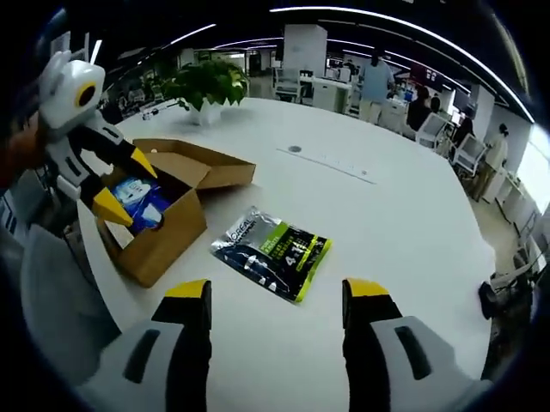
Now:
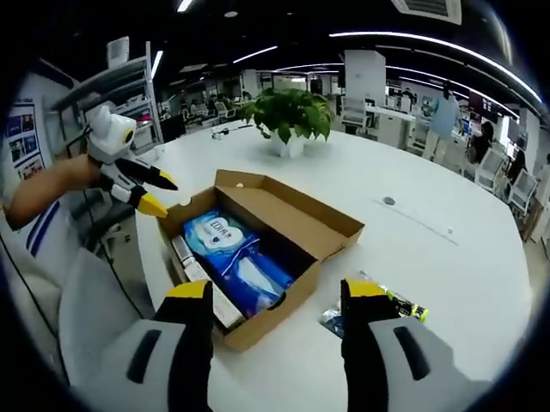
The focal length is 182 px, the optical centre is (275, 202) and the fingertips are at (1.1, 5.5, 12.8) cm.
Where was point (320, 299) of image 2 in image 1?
[213, 232]
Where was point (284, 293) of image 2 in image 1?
[163, 214]
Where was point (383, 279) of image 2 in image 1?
[278, 212]
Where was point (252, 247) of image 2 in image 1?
[155, 193]
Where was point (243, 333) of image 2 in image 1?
[137, 257]
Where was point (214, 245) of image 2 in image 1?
[129, 200]
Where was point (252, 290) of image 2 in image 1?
[149, 223]
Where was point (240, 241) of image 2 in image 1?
[147, 192]
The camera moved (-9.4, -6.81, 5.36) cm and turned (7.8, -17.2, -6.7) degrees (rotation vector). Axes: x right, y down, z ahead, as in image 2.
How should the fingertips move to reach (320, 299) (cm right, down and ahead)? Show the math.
Match in image 1: (213, 232)
Lens distortion: too large to triangulate
Depth ~ 25.2 cm
Right of the camera ~ 7.2 cm
Down from the camera ~ 15.5 cm
Offset = (right, down, depth) - fingertips = (7.2, 15.5, 25.2) - (1.1, 5.5, 12.8) = (6.1, 10.0, 12.4) cm
Would closing now pinch that exact spot? no
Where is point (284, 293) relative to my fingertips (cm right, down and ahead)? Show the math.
Match in image 1: (163, 214)
Lens distortion: too large to triangulate
Depth ~ 18.5 cm
Right of the camera ~ 0.9 cm
Down from the camera ~ 10.1 cm
Offset = (right, down, depth) - fingertips = (0.9, 10.1, 18.5) - (1.1, 5.5, 12.8) = (-0.2, 4.6, 5.7) cm
Would closing now pinch that exact spot? no
